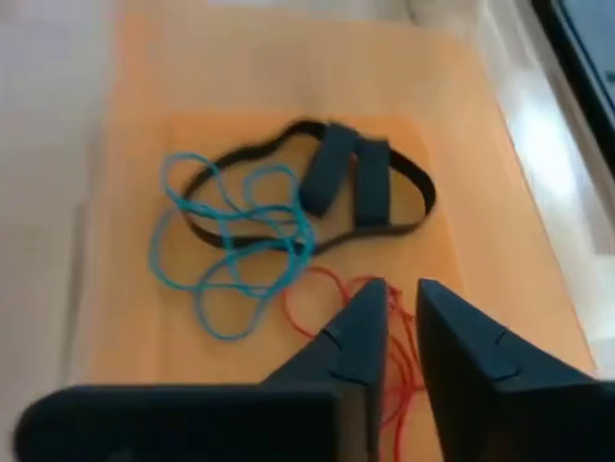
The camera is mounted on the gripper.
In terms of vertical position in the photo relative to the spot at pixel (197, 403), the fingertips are further up.
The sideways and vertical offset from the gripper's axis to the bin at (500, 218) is 7.6 cm right and 3.6 cm down.
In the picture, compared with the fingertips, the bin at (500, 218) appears higher.
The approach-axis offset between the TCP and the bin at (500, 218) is 16.7 cm.
